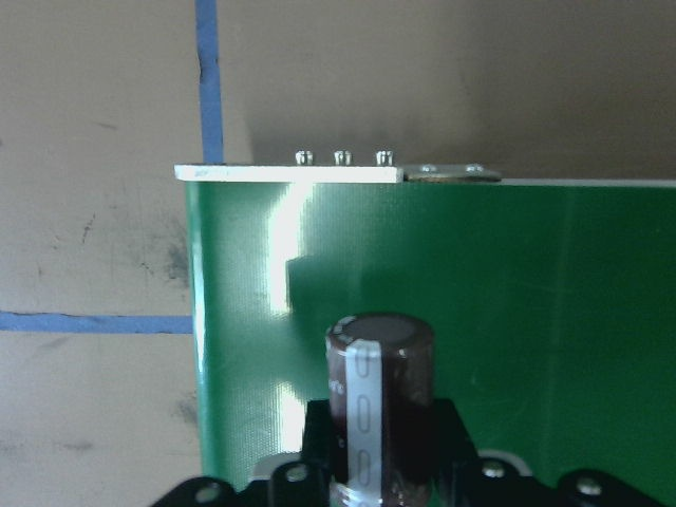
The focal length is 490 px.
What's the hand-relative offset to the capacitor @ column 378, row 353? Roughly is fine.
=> Reaching the capacitor means the fingers travel 0.00 m to the left, 0.04 m up and 0.03 m back.
